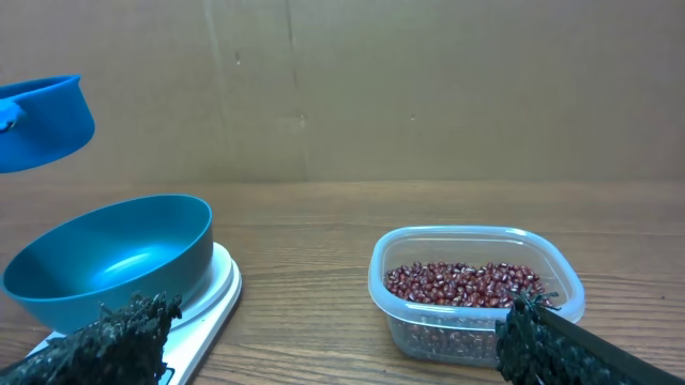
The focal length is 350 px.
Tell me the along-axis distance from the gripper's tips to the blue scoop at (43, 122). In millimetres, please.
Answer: 152 millimetres
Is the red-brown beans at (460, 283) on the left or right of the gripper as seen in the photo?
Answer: Right
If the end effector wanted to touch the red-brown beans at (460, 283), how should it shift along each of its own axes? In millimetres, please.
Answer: Right: 104 millimetres; down: 128 millimetres; forward: 170 millimetres
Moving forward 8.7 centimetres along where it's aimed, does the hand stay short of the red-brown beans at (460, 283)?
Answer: Yes
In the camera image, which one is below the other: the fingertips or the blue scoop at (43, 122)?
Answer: The fingertips
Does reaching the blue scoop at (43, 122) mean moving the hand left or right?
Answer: Left
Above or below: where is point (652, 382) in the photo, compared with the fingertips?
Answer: Below
